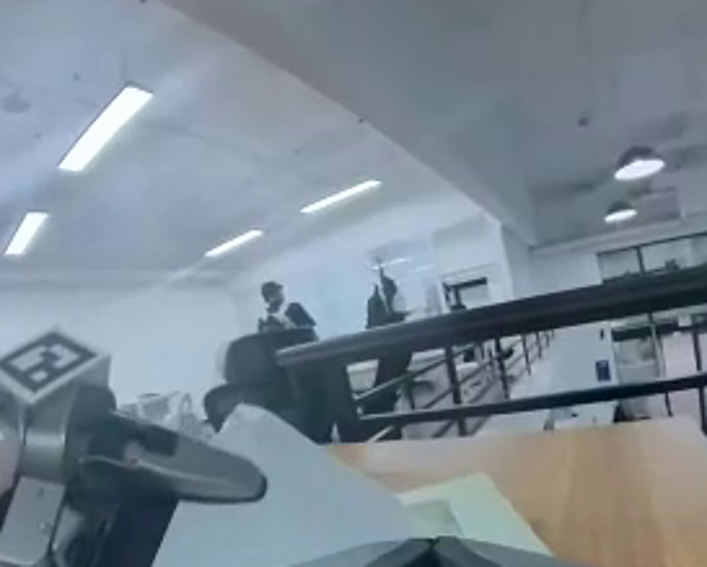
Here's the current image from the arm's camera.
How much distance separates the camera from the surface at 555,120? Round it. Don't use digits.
three hundred ninety-two centimetres
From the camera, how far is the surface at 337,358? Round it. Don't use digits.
one hundred four centimetres
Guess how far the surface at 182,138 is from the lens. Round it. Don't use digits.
three hundred ninety-six centimetres
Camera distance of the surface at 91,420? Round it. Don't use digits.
twenty-two centimetres
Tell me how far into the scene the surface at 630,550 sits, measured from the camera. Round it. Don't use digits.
twenty-six centimetres
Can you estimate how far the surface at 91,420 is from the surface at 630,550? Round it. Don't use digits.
forty-six centimetres
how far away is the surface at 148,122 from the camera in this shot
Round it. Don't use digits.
three hundred sixty centimetres
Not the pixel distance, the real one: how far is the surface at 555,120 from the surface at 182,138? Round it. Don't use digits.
three hundred ninety-three centimetres
